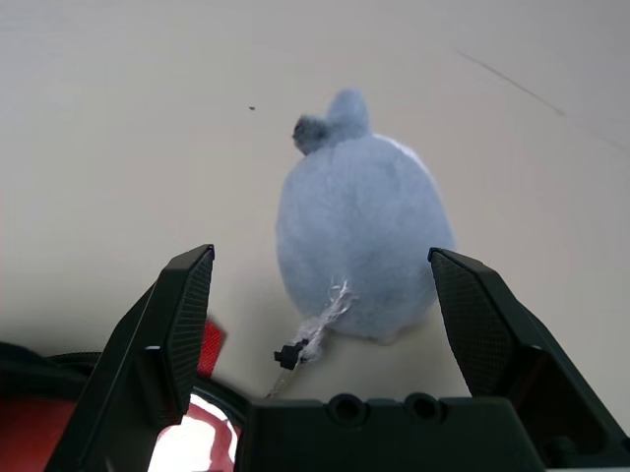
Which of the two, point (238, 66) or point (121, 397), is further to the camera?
point (238, 66)

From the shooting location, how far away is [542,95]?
0.25m

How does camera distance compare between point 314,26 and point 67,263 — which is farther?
point 314,26

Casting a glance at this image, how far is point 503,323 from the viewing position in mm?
86

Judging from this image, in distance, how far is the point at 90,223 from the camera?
193 mm

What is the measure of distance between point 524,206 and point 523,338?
0.16 metres

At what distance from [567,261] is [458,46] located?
0.507 feet

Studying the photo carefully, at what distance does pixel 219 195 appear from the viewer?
0.20 m

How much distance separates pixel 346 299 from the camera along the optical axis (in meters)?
0.14

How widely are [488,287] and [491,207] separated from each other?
0.14 metres

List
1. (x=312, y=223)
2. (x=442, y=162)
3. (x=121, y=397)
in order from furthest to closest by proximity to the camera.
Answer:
(x=442, y=162)
(x=312, y=223)
(x=121, y=397)

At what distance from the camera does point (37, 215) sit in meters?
0.19

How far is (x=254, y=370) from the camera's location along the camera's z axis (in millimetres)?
175

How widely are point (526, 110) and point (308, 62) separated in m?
0.14

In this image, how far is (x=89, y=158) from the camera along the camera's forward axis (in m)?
0.21

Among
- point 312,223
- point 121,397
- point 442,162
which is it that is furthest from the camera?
point 442,162

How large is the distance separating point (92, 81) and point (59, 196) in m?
0.08

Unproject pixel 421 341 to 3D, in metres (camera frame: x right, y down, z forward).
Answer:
(0.055, 0.052, 0.189)

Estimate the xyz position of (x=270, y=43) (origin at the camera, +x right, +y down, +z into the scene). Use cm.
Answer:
(-2.5, -12.2, 24.5)

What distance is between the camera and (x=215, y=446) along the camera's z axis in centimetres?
16.1

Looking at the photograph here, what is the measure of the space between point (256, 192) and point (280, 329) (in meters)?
0.07

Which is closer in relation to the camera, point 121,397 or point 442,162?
point 121,397

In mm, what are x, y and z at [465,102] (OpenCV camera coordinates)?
(97, -83, 241)
